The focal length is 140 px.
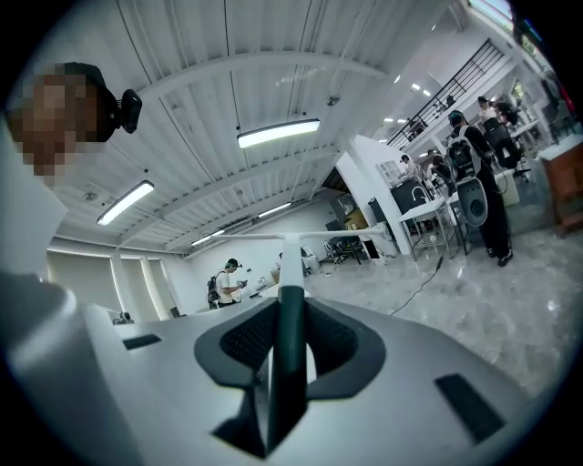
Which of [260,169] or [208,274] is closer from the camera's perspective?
[260,169]

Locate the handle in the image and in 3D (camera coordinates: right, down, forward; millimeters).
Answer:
[290,346], at (-1, 72, 72)

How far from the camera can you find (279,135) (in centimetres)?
152.9

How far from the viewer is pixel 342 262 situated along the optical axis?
3.873 m

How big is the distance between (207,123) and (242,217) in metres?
3.117

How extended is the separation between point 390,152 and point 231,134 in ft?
14.980

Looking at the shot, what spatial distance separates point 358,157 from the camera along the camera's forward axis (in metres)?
2.337

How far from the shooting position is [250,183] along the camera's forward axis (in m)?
2.883

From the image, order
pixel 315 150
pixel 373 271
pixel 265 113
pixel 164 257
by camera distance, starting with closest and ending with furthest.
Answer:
1. pixel 265 113
2. pixel 373 271
3. pixel 315 150
4. pixel 164 257

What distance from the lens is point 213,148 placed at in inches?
61.58

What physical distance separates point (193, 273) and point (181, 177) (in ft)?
11.926

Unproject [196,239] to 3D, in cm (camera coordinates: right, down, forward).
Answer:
(-297.4, 25.1, 378.5)

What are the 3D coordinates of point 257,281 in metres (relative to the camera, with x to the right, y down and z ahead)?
(-1.095, 1.594, 4.168)

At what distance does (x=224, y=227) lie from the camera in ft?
13.567

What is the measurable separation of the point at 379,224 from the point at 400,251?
2.409 feet

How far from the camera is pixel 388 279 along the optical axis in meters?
1.780

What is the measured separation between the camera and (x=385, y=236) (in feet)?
7.703

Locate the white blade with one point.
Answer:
(322, 234)

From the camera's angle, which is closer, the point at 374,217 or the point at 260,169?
the point at 260,169
